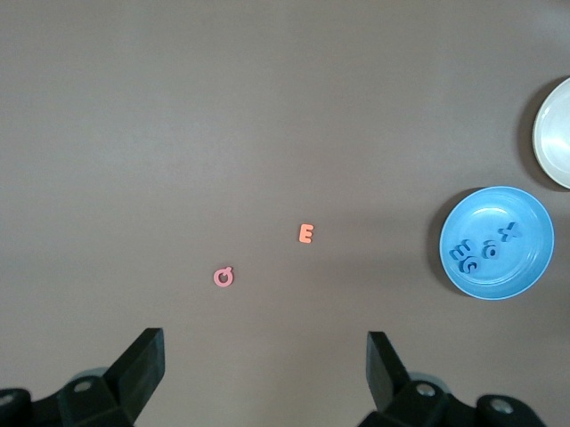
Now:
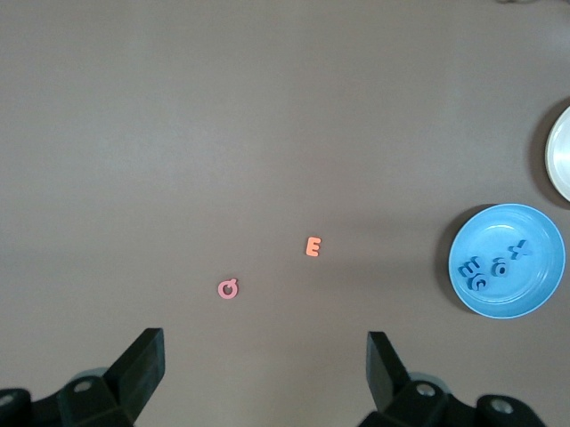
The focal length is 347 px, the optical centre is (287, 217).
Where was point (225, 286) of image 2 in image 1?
[221, 275]
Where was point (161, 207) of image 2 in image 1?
[156, 198]
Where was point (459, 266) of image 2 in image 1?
[450, 249]
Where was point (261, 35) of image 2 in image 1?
[249, 25]
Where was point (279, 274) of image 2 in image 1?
[273, 261]
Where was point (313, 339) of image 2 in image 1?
[308, 324]
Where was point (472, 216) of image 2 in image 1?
[462, 199]
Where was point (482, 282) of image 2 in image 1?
[473, 264]
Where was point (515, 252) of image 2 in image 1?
[505, 234]
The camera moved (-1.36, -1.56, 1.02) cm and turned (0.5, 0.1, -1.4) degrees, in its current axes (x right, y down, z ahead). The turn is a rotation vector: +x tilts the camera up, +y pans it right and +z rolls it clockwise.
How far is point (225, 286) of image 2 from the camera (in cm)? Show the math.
Same point in image 1: (221, 275)
Lens distortion: small
Without the rotation = (221, 275) rotated by (-0.5, -0.1, 1.4) degrees = (219, 276)
Disparity in y = 276 - 286 = -10 px
Pixels from centre = 276 - 217 = 59 px
Depth = (focal length * move down - pixels from centre * move ahead) / disparity = (347 * (-1.56) - 59 * 1.02) / (-10) = (-541.32 - 60.18) / (-10) = -601.5 / (-10) = 60.1 cm
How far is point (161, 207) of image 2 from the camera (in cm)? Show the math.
Same point in image 1: (156, 198)
Lens distortion: small
Without the rotation = (156, 198) rotated by (-0.5, -0.1, 1.4) degrees = (156, 198)
Disparity in y = 198 - 207 = -9 px, too small to triangulate
Depth ~ 58.2 cm
